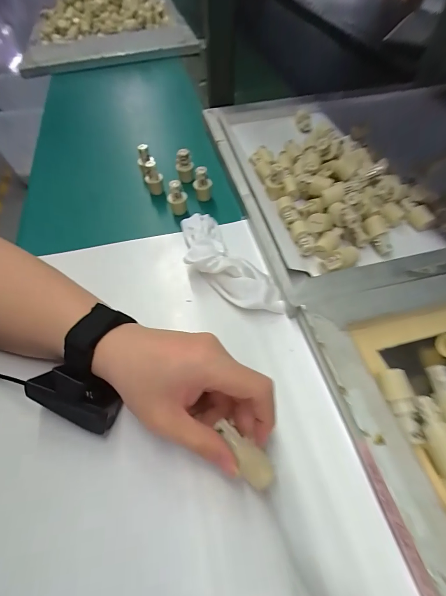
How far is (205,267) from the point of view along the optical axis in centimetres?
31.7

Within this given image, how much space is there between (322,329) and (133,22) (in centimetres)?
89.2

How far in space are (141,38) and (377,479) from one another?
938mm

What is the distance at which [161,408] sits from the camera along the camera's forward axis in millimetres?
211

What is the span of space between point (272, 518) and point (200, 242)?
0.844 feet

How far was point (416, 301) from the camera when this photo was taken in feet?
0.923

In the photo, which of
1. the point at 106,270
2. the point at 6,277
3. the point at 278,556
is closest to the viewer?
the point at 278,556

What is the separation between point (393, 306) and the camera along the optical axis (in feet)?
0.914

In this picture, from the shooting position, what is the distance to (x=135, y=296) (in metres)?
0.358

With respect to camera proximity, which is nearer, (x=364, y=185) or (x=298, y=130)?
(x=364, y=185)

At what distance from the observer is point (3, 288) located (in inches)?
10.57

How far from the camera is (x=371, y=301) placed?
0.930 feet

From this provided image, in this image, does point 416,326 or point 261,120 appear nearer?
point 416,326

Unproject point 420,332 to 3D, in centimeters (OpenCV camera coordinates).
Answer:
(18.4, 3.2, 28.5)

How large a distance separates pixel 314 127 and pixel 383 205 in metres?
0.221

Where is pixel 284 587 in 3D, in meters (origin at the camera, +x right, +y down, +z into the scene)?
(0.041, 0.193, 0.203)

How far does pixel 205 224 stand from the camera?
0.374 meters

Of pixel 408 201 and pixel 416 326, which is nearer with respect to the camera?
pixel 416 326

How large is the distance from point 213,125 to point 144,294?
1.181ft

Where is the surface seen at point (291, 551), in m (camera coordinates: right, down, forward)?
(0.048, 0.178, 0.214)

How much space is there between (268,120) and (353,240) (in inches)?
12.67

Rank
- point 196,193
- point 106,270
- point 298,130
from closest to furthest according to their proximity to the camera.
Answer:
1. point 106,270
2. point 196,193
3. point 298,130

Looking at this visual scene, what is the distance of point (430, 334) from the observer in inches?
11.21
